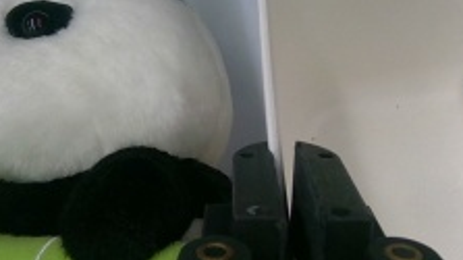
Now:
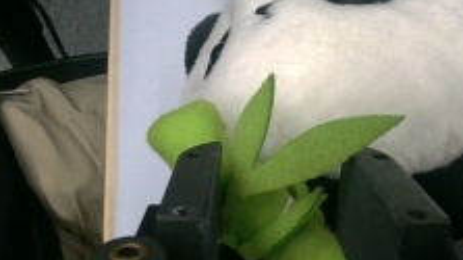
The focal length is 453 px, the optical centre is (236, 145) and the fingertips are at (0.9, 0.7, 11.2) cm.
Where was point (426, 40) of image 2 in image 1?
[70, 66]
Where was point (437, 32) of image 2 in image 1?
[80, 59]
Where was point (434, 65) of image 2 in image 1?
[73, 87]
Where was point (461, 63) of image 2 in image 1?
[98, 83]
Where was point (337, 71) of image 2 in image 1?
out of view
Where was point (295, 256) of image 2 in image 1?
out of view
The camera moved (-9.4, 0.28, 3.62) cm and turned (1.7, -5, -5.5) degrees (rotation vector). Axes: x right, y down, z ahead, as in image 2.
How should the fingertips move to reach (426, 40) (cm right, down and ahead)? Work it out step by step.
Match in image 1: (70, 66)
Lens distortion: small
Without the rotation = (70, 66) rotated by (-1.7, 5, 5.5) degrees = (122, 69)
Parallax in x = 122 − 426 = -304 px
Pixels from centre = 122 − 236 = -114 px
Depth = (focal length × move right − pixels from centre × move ahead) / parallax = (453 × (-9.4) − (-114) × 3.62) / (-304) = (-4258.2 − (-412.68)) / (-304) = -3845.52 / (-304) = 12.6 cm
Right of the camera = (x − centre x) × depth / focal length = (426 − 236) × 12.6 / 453 = 5.3 cm
Down from the camera = (y − centre y) × depth / focal length = (40 − 145) × 12.6 / 453 = -2.9 cm
Offset = (right, down, depth) − fingertips = (5.3, -2.9, 12.6) − (0.9, 0.7, 11.2) = (4.4, -3.6, 1.4) cm
If I closed now, would that point be between the fingertips? no
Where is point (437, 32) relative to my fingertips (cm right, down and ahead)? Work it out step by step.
Match in image 1: (80, 59)
Lens distortion: small
Without the rotation = (80, 59) rotated by (-1.7, 5, 5.5) degrees = (132, 63)
Parallax in x = 132 − 437 = -305 px
Pixels from centre = 132 − 236 = -104 px
Depth = (focal length × move right − pixels from centre × move ahead) / parallax = (453 × (-9.4) − (-104) × 3.62) / (-305) = (-4258.2 − (-376.48)) / (-305) = -3881.72 / (-305) = 12.7 cm
Right of the camera = (x − centre x) × depth / focal length = (437 − 236) × 12.7 / 453 = 5.6 cm
Down from the camera = (y − centre y) × depth / focal length = (32 − 145) × 12.7 / 453 = -3.2 cm
Offset = (right, down, depth) − fingertips = (5.6, -3.2, 12.7) − (0.9, 0.7, 11.2) = (4.7, -3.9, 1.5) cm
If I closed now, would that point be between the fingertips? no
